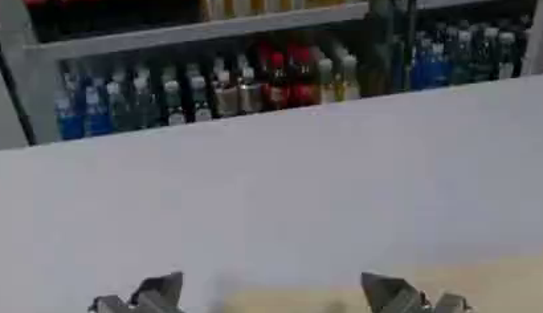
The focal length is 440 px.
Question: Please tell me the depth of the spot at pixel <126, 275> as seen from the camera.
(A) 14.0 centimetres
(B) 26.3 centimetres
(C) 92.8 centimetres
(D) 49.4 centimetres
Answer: B

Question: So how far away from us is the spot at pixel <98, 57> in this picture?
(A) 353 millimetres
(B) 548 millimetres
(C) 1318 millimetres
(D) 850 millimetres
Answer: C

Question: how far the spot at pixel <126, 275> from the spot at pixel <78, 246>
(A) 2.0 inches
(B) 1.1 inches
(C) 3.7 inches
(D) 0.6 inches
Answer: A

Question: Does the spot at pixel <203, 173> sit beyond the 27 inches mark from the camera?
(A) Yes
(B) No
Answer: B

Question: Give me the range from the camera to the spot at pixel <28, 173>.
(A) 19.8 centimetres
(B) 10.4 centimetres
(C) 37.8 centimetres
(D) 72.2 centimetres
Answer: C

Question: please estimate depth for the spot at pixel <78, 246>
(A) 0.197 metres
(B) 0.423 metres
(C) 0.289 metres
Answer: C

